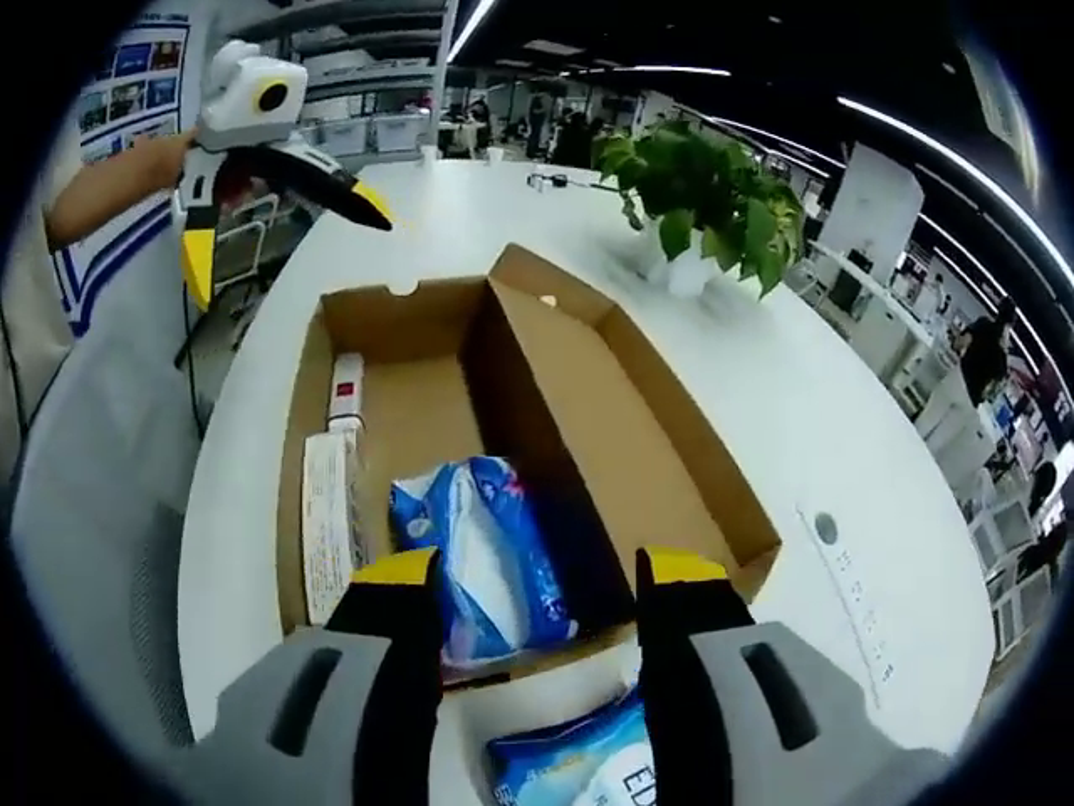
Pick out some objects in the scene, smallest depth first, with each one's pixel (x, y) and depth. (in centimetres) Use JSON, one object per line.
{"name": "white small box", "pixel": [334, 546], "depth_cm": 14.6}
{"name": "blue plastic packet", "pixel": [500, 591], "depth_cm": 16.0}
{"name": "brown cardboard box", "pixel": [527, 363], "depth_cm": 22.8}
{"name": "white small box", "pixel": [346, 393], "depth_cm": 25.7}
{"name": "green potted plant", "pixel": [703, 197], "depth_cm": 38.9}
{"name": "white small box", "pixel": [339, 138], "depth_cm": 144.7}
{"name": "white small box", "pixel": [395, 133], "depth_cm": 153.8}

